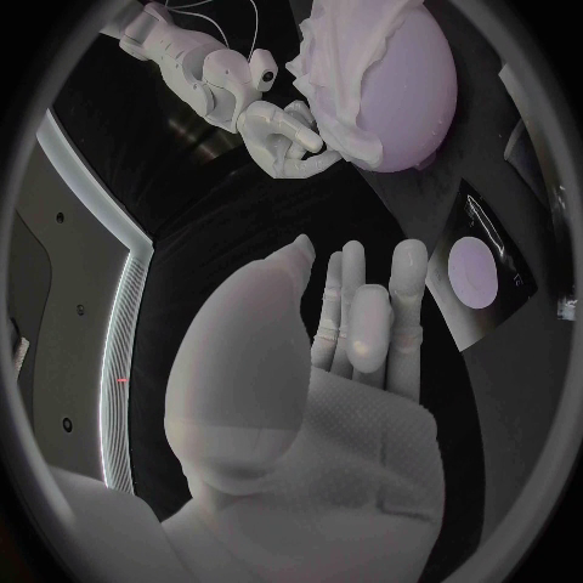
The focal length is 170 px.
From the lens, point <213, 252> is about 36.4 inches away.
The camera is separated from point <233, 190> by 41.8 inches.
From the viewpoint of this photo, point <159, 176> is 38.4 inches away.
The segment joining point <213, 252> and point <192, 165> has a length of 26.3 inches.
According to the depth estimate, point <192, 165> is 39.8 inches from the camera.
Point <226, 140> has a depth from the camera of 37.5 inches.
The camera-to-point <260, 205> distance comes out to 35.4 inches.
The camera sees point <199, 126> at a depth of 32.8 inches.
